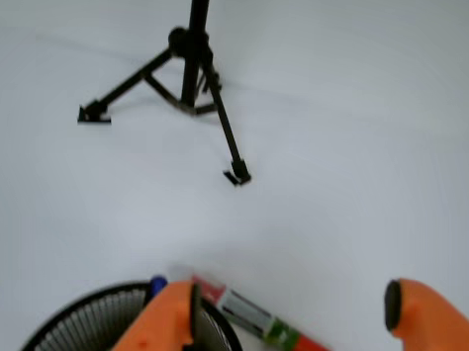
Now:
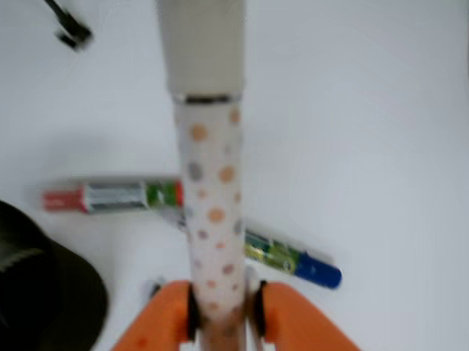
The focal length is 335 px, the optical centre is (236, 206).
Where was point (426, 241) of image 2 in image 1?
out of view
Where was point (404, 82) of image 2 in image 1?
out of view
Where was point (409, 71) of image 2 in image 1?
out of view
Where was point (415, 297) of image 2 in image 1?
out of view
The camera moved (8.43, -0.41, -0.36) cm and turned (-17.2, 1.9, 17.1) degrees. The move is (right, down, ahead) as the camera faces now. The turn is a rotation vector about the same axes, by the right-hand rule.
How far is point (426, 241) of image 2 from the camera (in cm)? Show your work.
Match in image 1: out of view, so can't triangulate
Depth by eye ≈ 29.3 cm
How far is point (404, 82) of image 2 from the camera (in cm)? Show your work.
Match in image 1: out of view, so can't triangulate
Depth by eye ≈ 34.6 cm
